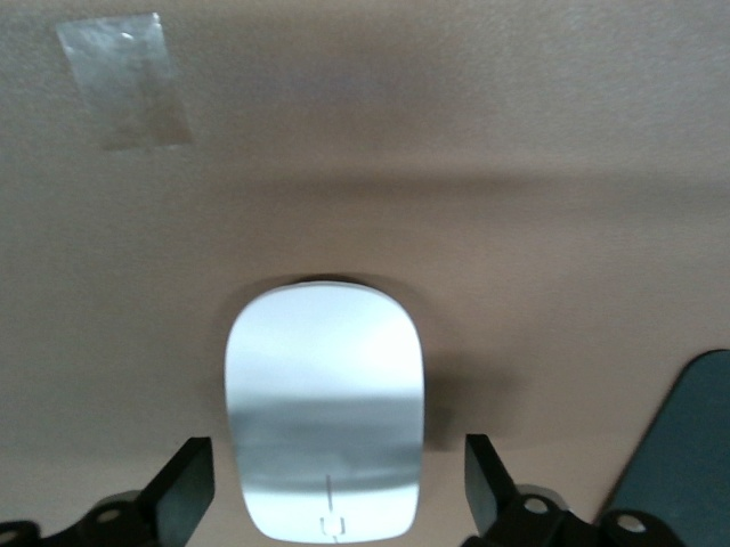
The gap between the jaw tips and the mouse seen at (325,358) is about 0.051 m.
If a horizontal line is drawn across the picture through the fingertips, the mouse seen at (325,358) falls above it.
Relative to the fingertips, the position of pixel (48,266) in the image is higher.
